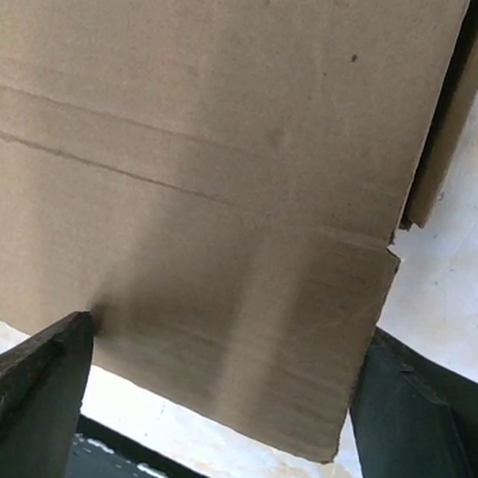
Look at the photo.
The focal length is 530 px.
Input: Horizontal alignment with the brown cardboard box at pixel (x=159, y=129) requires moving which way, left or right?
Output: Confirmed: left.
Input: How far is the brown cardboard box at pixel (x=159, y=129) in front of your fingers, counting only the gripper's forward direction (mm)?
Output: Something like 23 millimeters.
